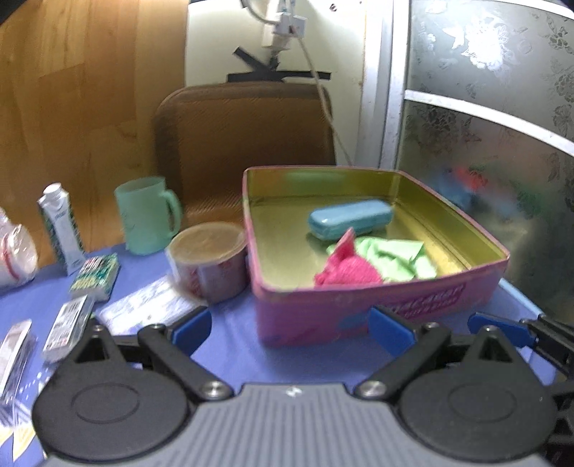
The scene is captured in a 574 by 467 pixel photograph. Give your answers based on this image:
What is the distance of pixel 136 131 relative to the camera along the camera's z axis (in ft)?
1.168

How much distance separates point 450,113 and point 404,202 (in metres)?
0.227

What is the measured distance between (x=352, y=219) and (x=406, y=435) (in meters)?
0.338

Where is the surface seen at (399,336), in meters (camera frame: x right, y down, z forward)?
(0.046, 0.039, 0.105)

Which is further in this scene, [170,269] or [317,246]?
[317,246]

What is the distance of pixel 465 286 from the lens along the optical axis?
0.228 m

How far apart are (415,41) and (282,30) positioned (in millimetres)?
326

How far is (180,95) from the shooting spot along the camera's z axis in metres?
0.357

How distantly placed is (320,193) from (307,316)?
0.314m

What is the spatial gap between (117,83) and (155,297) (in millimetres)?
344

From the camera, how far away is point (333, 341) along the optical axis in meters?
0.228

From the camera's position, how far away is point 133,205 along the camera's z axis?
12.38 inches

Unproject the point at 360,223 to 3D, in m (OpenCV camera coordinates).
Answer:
(0.094, -0.032, 0.371)

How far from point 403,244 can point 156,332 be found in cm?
28.6

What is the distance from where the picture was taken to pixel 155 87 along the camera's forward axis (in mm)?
337

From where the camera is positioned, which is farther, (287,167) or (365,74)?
(365,74)

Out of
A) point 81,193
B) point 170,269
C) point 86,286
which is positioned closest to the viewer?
point 86,286

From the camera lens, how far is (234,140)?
0.429 m

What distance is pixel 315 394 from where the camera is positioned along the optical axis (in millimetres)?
58

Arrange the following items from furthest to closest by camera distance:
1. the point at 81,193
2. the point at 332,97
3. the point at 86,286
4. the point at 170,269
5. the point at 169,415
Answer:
the point at 332,97 → the point at 81,193 → the point at 170,269 → the point at 86,286 → the point at 169,415

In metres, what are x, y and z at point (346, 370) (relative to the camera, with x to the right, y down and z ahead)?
(0.044, 0.104, 0.202)

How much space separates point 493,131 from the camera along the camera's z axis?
368 mm

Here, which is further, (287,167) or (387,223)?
(287,167)
